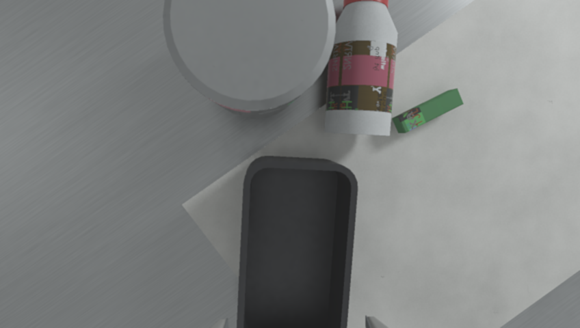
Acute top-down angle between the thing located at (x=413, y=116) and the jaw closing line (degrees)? 25
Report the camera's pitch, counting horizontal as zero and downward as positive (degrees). 82
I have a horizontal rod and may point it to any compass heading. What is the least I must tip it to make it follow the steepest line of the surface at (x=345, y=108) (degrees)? 38
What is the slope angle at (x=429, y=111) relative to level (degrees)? 0
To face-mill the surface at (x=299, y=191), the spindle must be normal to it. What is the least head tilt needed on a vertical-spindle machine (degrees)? 0
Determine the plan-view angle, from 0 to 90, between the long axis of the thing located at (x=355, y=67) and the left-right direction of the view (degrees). 87
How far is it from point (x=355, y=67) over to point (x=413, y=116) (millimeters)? 67
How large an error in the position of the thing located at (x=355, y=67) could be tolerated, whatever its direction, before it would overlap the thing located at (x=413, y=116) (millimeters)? 12
